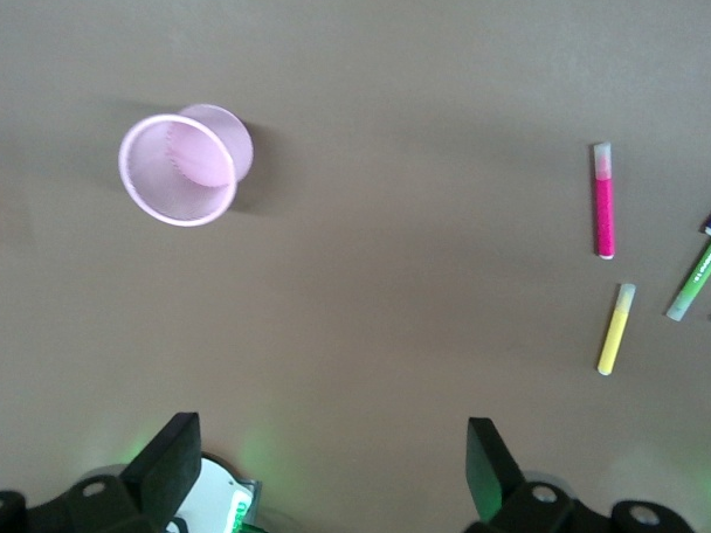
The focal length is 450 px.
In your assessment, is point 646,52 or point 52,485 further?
point 52,485

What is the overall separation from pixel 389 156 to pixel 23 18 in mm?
342

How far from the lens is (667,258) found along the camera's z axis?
518 millimetres

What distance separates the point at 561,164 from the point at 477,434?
40.6 centimetres

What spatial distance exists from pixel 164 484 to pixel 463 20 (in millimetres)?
425

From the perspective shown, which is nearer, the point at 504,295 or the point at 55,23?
the point at 55,23

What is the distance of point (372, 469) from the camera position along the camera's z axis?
0.658 meters

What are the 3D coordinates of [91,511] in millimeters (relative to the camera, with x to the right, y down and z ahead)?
(-57, 53, 96)

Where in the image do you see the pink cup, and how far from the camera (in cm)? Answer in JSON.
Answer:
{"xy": [178, 168], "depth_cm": 45.2}

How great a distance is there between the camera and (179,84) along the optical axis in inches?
16.64

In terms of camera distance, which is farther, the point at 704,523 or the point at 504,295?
the point at 704,523

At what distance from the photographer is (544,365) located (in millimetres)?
582

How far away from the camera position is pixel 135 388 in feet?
1.898

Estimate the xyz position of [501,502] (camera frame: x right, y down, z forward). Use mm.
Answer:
(37, 60, 113)

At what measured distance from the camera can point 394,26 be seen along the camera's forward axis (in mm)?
406

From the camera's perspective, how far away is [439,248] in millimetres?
504

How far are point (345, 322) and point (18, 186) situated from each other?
1.214ft

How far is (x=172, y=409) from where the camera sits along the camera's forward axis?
59.6 cm
